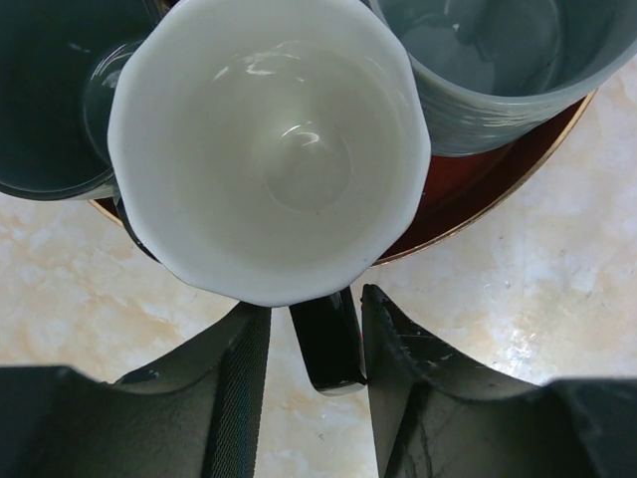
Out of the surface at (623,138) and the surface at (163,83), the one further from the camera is the surface at (623,138).
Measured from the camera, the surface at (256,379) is 106 mm away.
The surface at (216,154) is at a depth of 118 mm.
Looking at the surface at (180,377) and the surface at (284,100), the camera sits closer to the surface at (180,377).
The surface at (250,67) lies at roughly 110 mm from the camera.
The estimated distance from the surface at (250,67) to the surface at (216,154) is 25 mm.
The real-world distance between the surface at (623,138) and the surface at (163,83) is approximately 214 mm.
